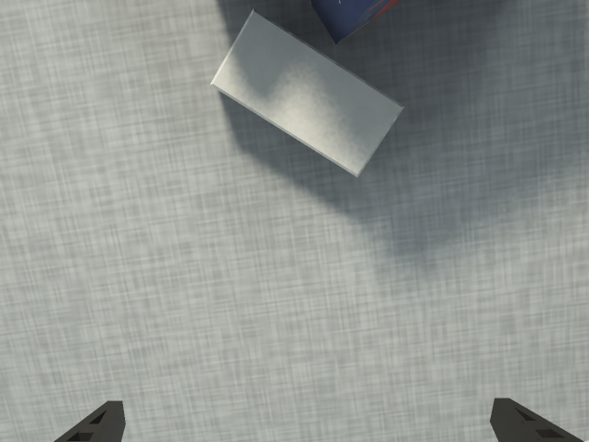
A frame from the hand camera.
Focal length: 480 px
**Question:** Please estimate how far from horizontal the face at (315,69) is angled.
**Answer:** 0°

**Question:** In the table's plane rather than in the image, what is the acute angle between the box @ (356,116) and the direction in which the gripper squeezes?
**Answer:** 32°

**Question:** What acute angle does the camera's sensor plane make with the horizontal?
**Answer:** 12°

